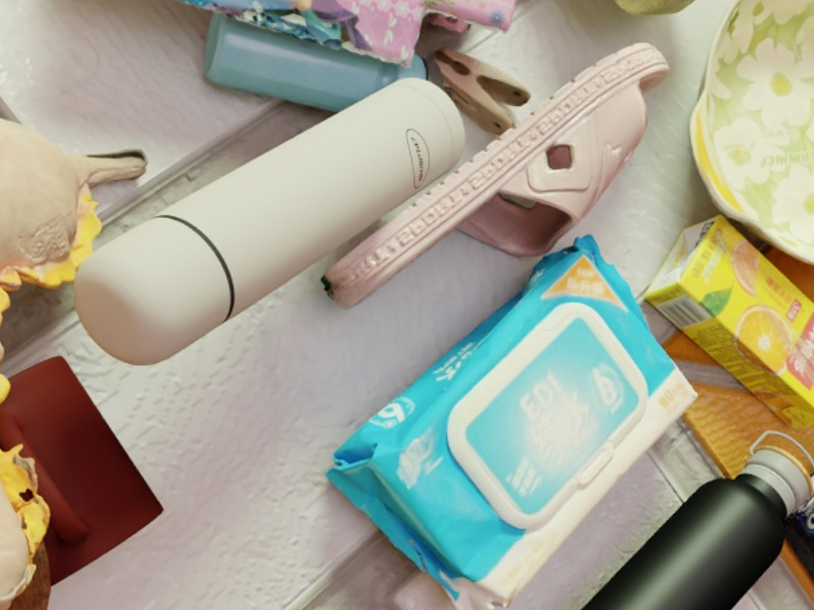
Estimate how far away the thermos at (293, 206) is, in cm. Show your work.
Edge pixels: (86, 331), (456, 107)
Physical size parallel to the image plane: about 19.4 cm
Size in pixels = sqrt((456 - 86)^2 + (331 - 107)^2) = 433 px
Focal length: about 1230 px
Depth = focal length * physical size / size in pixels = 1230 * 19.4 / 433 = 55.1 cm
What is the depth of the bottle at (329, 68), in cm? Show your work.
Edge pixels: (208, 31), (427, 78)
Physical size parallel to the image plane: about 11.7 cm
Size in pixels = sqrt((427 - 208)^2 + (78 - 31)^2) = 224 px
Depth = focal length * physical size / size in pixels = 1230 * 11.7 / 224 = 64.2 cm
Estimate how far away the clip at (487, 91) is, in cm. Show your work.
Edge pixels: (434, 52), (522, 105)
Physical size parallel to the image plane: about 5.8 cm
Size in pixels = sqrt((522 - 434)^2 + (105 - 52)^2) = 103 px
Depth = focal length * physical size / size in pixels = 1230 * 5.8 / 103 = 69.3 cm
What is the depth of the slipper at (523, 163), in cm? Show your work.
Edge pixels: (339, 306), (666, 58)
Physical size parallel to the image plane: about 21.9 cm
Size in pixels = sqrt((666 - 339)^2 + (306 - 58)^2) = 410 px
Depth = focal length * physical size / size in pixels = 1230 * 21.9 / 410 = 65.7 cm
